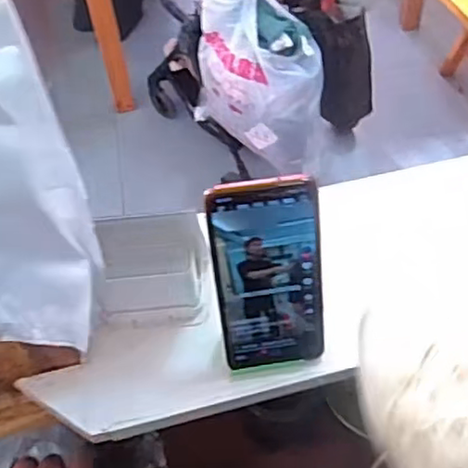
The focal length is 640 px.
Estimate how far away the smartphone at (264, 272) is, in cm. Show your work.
Edge pixels: (258, 180), (280, 365)
Physical size across the view ≈ 13.4 cm
Size in pixels = √((280 - 258)² + (365 - 180)²) = 186 px
Distance = focal length · physical size / size in pixels = 640 · 13.4 / 186 = 46.1 cm
